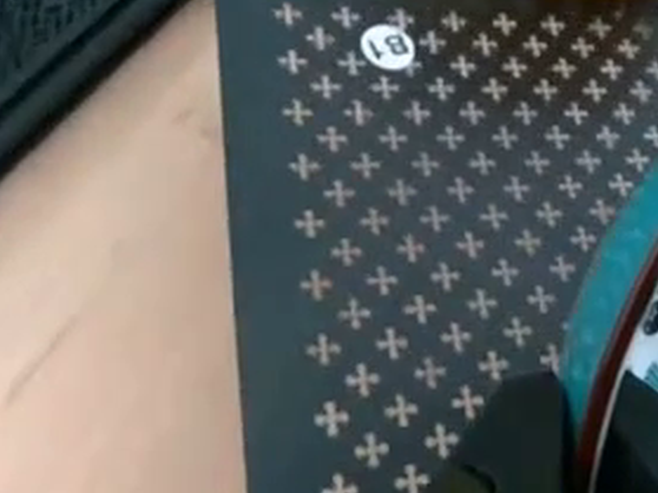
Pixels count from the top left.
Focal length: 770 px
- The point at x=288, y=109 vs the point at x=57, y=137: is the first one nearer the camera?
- yes
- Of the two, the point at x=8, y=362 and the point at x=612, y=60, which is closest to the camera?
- the point at x=612, y=60
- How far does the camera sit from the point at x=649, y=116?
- 21.6 centimeters
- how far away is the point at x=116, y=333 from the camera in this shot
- 33.7 centimeters
